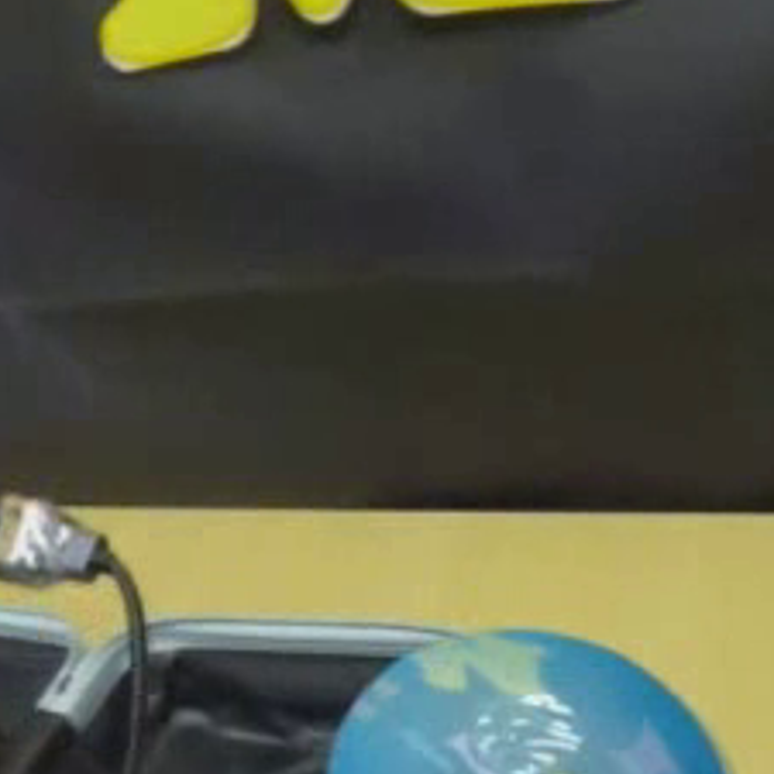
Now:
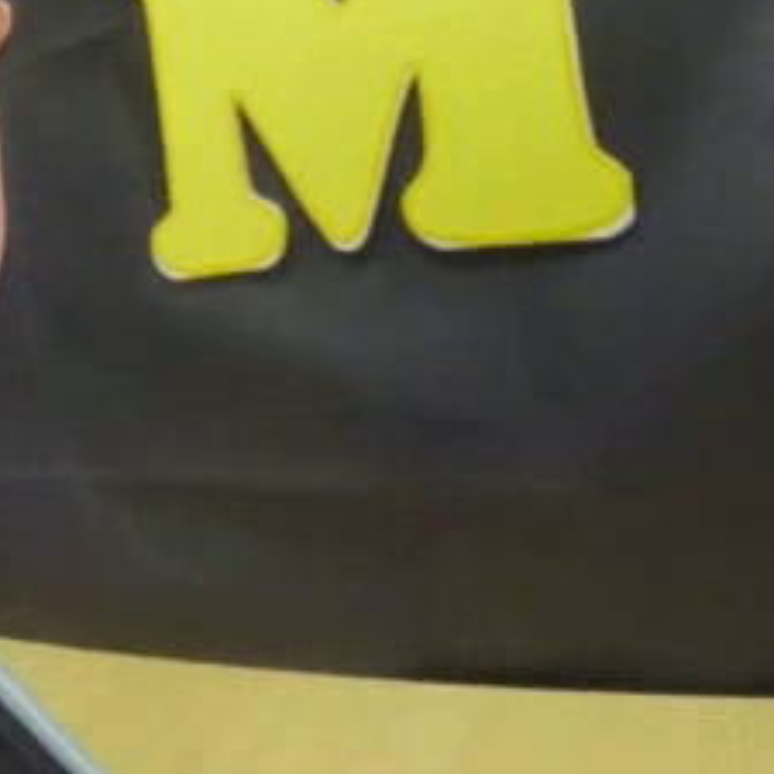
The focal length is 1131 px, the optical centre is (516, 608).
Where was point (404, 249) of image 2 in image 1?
[386, 18]
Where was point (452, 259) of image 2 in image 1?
[439, 27]
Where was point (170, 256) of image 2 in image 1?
[121, 45]
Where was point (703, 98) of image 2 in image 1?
out of view
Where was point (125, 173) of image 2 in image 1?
out of view
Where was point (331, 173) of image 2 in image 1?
out of view
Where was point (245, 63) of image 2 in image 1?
out of view
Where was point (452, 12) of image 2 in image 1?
out of view
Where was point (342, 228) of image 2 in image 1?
out of view
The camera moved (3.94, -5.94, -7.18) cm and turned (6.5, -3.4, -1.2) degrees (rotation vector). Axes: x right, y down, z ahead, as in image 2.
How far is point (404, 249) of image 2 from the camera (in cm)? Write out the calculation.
Same point in image 1: (386, 18)
Lens distortion: too large to triangulate
Depth ≈ 72.8 cm
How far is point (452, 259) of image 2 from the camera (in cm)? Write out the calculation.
Same point in image 1: (439, 27)
Lens distortion: too large to triangulate
Depth ≈ 72.3 cm
